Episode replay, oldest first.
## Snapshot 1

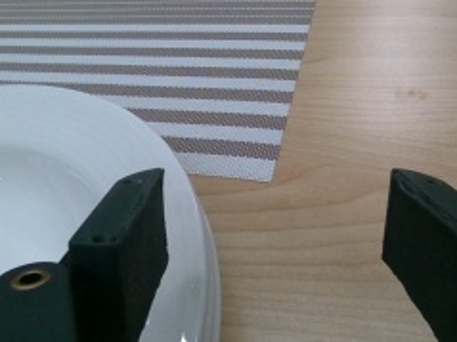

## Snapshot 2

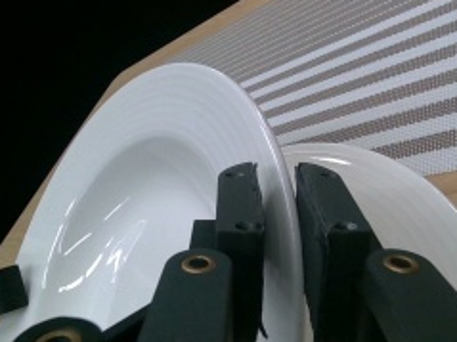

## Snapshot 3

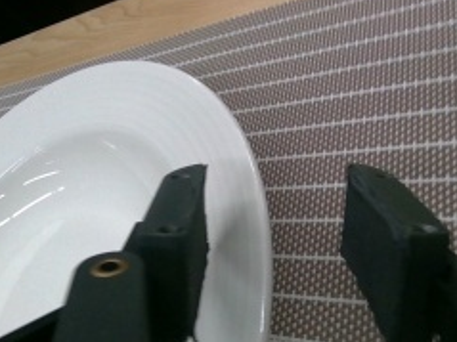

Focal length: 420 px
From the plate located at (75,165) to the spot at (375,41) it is 140 mm.
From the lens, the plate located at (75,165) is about 191 mm away.
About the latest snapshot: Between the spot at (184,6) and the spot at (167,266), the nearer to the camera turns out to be the spot at (167,266).
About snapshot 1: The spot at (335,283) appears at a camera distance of 162 mm.
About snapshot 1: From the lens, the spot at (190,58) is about 286 mm away.
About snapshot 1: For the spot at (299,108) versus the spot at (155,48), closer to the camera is the spot at (299,108).
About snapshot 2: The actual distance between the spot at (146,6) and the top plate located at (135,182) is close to 1439 mm.
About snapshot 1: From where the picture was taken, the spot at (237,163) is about 212 mm away.
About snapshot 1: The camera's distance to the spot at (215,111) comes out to 243 mm.
